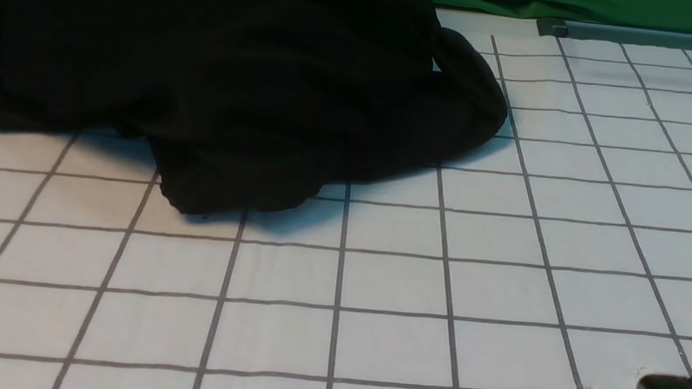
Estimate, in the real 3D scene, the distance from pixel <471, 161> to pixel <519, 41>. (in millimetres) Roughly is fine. 183 mm
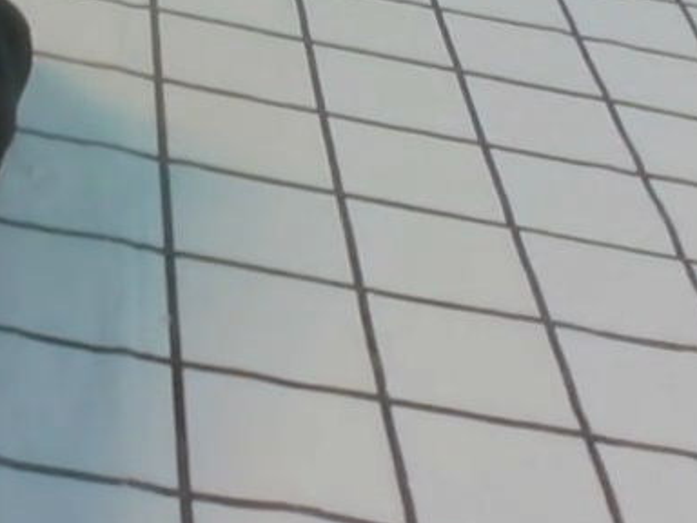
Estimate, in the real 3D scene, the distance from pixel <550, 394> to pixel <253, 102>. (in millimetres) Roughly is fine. 125 mm
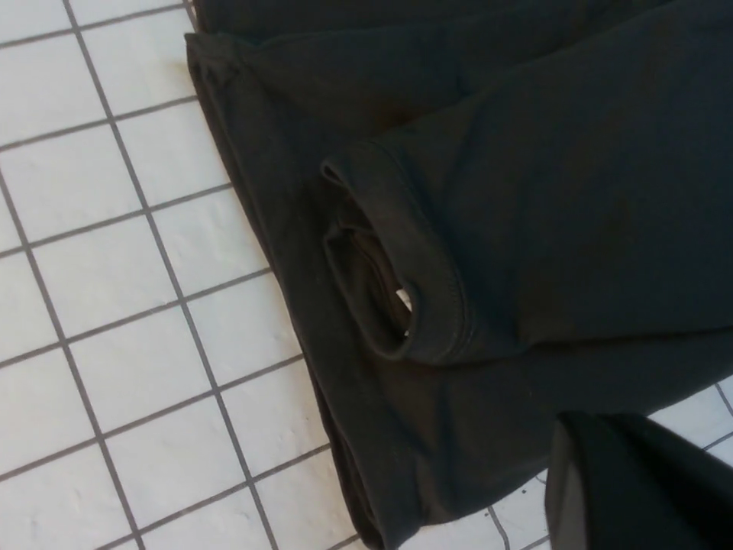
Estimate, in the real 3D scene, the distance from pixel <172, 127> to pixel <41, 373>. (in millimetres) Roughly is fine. 112 mm
